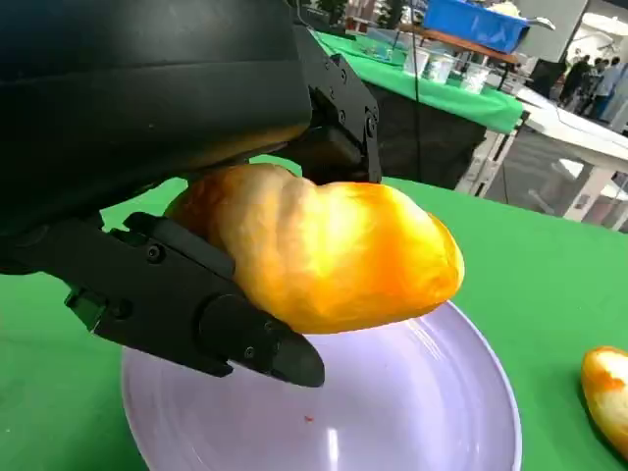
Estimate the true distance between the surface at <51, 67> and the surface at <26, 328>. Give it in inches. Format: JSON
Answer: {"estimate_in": 7.4}
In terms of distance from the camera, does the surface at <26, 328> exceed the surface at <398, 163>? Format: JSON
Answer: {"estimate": false}
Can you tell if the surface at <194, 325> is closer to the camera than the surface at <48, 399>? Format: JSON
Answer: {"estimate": true}
